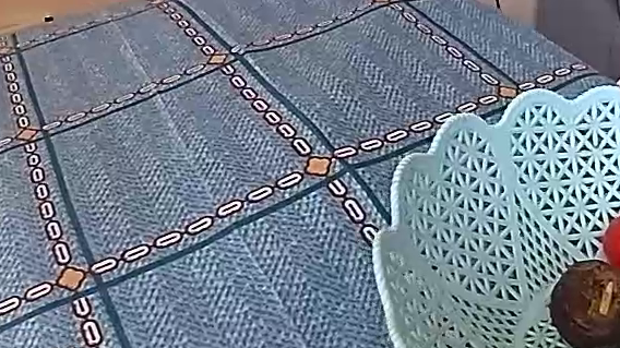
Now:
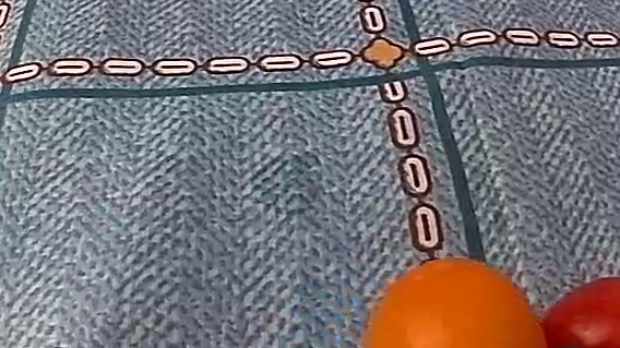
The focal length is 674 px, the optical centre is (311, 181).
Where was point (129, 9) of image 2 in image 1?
out of view
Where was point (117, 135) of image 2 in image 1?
out of view
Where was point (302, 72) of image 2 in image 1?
out of view
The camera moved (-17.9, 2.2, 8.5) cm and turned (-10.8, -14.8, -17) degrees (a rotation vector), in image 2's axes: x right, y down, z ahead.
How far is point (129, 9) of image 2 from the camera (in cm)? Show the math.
In image 1: out of view, so can't triangulate
Depth by eye: about 21.4 cm
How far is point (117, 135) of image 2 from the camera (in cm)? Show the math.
In image 1: out of view, so can't triangulate
Depth by eye: about 17.9 cm
